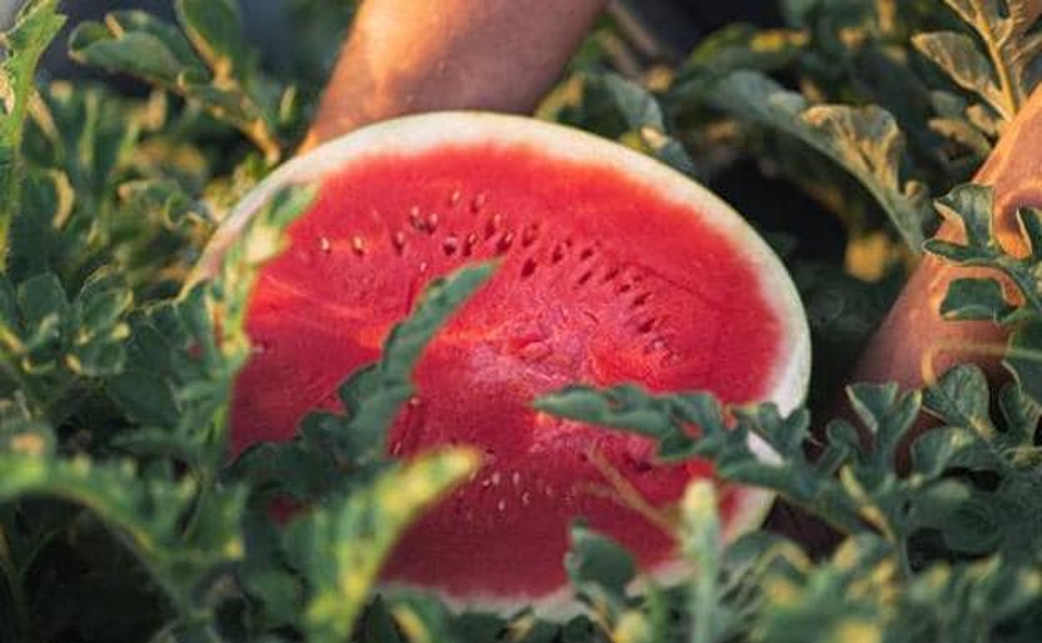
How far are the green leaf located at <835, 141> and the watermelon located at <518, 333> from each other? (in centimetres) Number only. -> 19.2
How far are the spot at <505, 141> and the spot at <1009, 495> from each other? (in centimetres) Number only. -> 29.3
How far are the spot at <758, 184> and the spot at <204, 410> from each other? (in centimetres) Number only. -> 65.8
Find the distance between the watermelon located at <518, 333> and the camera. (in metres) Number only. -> 1.080
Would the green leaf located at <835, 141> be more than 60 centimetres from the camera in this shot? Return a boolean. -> True
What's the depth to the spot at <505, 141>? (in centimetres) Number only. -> 114.6
